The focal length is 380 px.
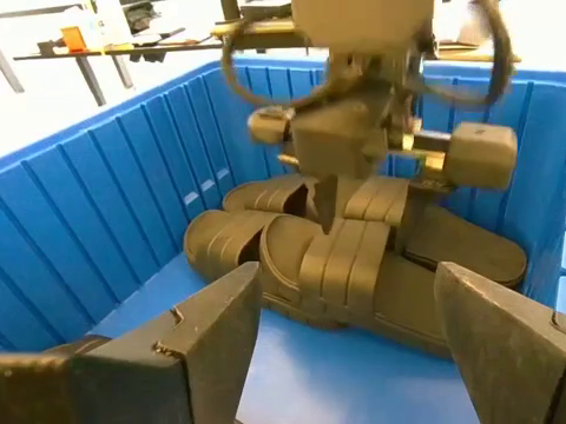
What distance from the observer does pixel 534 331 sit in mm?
62

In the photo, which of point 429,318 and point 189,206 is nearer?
point 429,318

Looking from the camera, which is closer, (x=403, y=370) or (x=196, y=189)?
(x=403, y=370)

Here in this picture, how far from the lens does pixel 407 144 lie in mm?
242

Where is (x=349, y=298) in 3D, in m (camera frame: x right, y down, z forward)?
(0.053, 0.069, 0.298)

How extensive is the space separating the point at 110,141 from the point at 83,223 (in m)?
0.083

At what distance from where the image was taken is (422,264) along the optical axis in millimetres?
319

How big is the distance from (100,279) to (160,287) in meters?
0.065

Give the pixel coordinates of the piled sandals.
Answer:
(344, 259)

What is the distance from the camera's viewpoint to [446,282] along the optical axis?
95 mm

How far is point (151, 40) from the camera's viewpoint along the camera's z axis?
2097 millimetres

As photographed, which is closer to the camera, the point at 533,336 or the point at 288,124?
the point at 533,336

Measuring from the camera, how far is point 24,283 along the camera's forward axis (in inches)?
13.76

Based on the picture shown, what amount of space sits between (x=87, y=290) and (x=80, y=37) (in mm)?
2275

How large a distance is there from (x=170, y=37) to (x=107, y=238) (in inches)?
78.56

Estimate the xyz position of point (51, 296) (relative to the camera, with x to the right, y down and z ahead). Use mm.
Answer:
(-215, 79, 371)

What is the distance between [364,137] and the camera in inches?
8.26

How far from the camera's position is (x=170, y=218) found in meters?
0.464
